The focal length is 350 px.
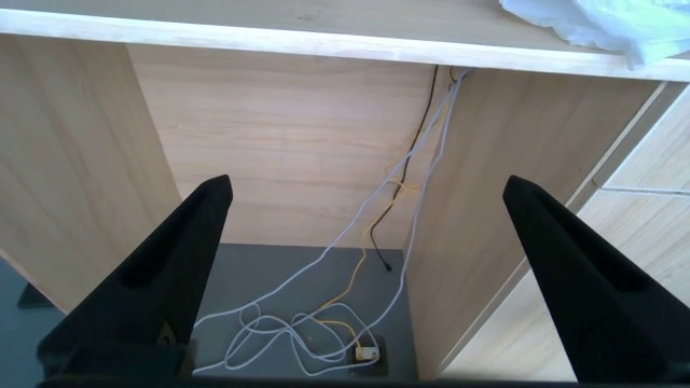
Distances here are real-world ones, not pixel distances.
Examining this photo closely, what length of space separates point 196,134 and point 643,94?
90.7 centimetres

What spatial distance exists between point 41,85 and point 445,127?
0.80 metres

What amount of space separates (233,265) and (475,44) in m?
1.12

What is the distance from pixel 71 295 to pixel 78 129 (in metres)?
0.31

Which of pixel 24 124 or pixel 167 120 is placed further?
pixel 167 120

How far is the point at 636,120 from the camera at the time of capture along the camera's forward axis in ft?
1.22

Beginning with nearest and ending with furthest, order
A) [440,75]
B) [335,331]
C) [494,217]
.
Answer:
[494,217] < [440,75] < [335,331]

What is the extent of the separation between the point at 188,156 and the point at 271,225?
0.35 m

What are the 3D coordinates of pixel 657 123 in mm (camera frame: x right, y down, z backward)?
(293, -75, -350)

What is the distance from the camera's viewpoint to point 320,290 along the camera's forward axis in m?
1.19

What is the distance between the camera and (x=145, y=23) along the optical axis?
10.57 inches

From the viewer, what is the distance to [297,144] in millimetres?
983

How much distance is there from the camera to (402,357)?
3.574ft

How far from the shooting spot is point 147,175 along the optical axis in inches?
35.49

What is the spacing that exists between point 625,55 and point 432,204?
0.71 m

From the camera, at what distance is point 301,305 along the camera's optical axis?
1157 mm

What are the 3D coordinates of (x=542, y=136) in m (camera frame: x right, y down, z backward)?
(0.279, -0.094, -0.526)

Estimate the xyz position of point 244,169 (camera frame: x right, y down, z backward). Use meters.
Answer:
(-0.297, -0.091, -1.043)

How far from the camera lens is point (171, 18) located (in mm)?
273

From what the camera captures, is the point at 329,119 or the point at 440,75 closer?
the point at 440,75

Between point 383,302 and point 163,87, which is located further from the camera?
point 383,302

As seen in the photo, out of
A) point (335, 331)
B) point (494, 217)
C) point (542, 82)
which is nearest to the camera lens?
point (542, 82)

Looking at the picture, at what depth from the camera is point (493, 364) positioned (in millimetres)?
824
